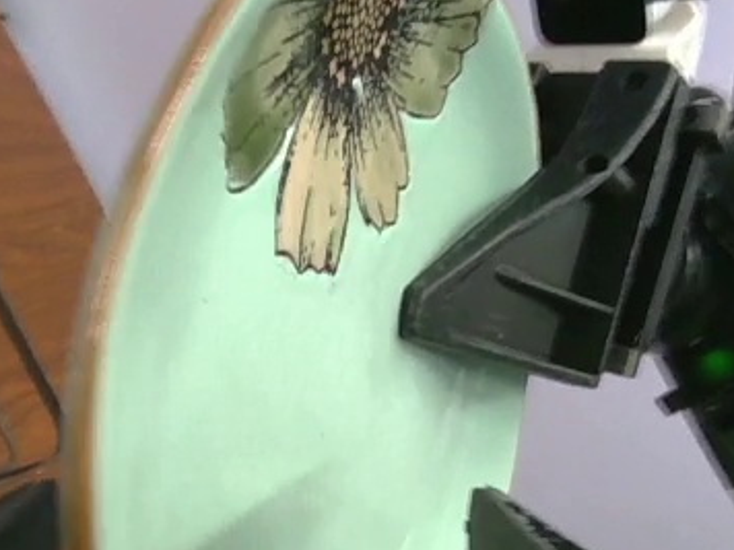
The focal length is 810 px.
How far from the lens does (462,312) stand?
217mm

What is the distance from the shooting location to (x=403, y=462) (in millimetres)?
211

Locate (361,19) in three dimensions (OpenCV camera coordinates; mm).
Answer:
(-1, -48, 159)

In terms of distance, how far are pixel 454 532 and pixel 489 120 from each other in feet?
0.379

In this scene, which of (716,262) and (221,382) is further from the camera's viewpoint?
(716,262)

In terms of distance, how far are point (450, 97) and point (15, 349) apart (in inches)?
19.07

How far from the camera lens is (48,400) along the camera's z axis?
584mm

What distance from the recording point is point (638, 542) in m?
0.798

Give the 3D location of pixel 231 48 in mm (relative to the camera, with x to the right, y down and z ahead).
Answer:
(-19, -31, 115)

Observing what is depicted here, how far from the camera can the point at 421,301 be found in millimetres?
204

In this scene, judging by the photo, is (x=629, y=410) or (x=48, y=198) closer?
(x=48, y=198)

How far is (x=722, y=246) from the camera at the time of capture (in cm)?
33.1

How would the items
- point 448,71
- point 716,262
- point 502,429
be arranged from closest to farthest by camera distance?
point 448,71, point 502,429, point 716,262

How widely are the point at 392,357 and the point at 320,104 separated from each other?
2.92 inches

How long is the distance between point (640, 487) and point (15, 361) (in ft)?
1.940

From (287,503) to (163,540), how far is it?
0.046 meters

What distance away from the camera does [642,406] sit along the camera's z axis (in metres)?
0.786

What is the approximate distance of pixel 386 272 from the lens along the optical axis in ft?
0.637

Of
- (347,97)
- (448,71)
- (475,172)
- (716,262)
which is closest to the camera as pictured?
(347,97)

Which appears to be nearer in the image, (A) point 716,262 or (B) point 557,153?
(B) point 557,153

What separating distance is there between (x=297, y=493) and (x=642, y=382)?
682 millimetres

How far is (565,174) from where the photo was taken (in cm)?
24.0

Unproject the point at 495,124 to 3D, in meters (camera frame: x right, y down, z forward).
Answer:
(0.034, -0.039, 0.222)
